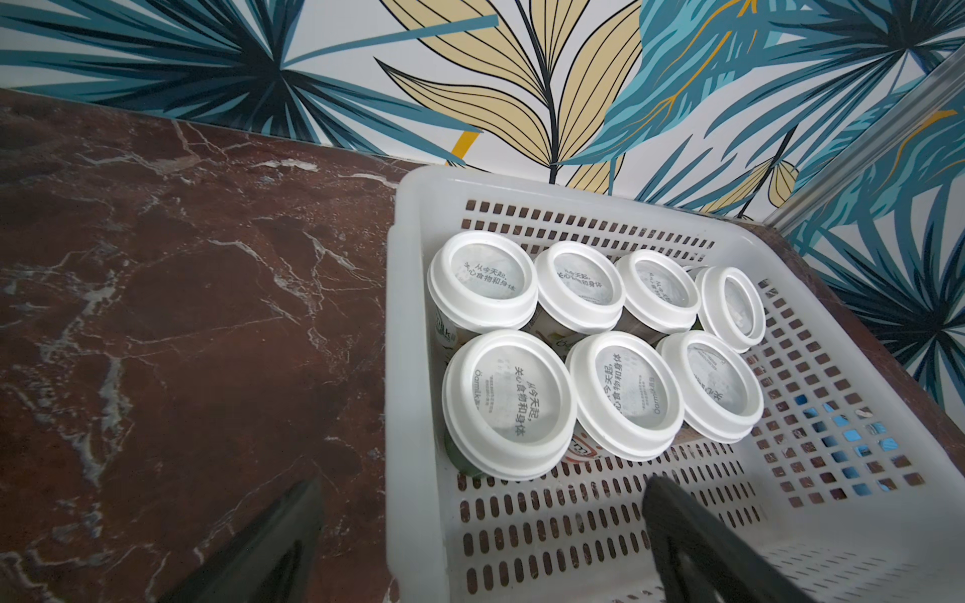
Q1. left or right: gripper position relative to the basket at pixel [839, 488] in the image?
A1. Left.

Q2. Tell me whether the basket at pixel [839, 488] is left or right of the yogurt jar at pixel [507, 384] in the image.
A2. Right.

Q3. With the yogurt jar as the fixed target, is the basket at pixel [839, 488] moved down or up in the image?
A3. Up.

